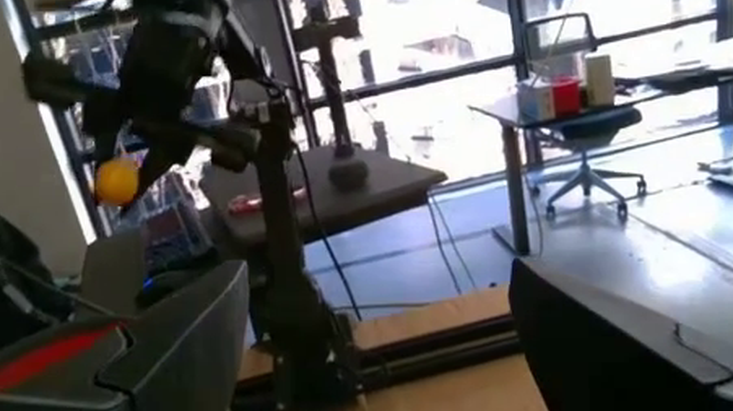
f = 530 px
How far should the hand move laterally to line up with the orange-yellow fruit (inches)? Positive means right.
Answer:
-6.8
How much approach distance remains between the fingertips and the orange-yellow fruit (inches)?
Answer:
10.4
